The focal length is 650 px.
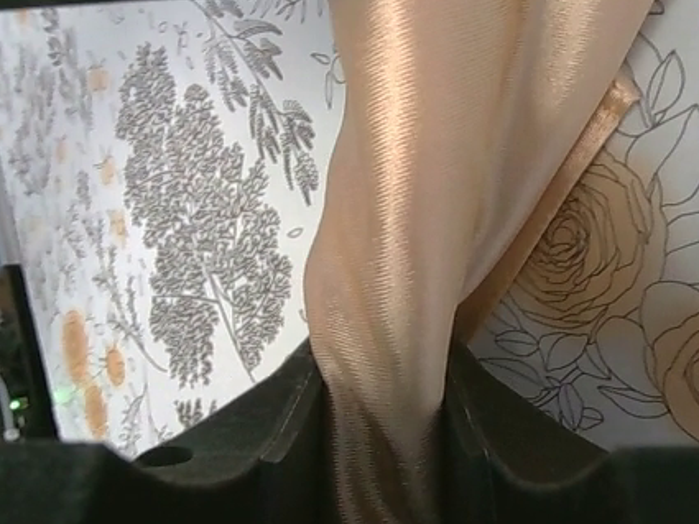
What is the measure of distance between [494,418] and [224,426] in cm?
3.6

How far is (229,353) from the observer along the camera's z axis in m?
0.234

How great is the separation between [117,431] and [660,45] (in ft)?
0.955

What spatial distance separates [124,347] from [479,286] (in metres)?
0.215

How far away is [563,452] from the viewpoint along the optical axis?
2.91 inches

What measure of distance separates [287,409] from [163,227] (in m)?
0.194

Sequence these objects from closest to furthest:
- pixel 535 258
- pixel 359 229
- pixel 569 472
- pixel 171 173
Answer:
1. pixel 569 472
2. pixel 359 229
3. pixel 535 258
4. pixel 171 173

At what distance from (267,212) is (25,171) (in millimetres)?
273

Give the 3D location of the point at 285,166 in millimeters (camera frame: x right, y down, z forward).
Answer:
(-20, -30, 204)

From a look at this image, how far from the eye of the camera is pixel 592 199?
0.125 metres

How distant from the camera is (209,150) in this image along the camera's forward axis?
0.239 m

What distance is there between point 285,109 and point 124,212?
131 millimetres

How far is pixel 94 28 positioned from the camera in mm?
320

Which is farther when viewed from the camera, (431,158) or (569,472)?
(431,158)

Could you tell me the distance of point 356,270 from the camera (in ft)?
0.370

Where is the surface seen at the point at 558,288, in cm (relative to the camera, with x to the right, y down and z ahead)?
(4.3, 0.5, 13.2)

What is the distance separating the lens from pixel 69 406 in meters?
0.369

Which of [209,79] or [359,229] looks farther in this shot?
[209,79]

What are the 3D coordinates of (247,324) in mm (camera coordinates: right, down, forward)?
(-35, 21, 225)

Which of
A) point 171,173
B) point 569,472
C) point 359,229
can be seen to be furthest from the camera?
point 171,173

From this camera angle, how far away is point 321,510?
0.110 meters

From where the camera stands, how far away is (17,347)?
0.422 meters

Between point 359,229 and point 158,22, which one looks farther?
point 158,22
